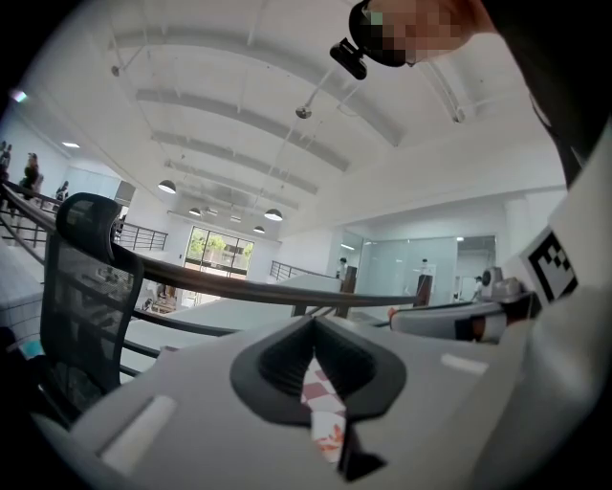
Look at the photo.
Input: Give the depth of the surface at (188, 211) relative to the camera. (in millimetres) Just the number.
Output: 4978
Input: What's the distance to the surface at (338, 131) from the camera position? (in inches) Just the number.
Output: 96.1
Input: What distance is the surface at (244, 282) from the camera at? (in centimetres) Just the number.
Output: 53.4
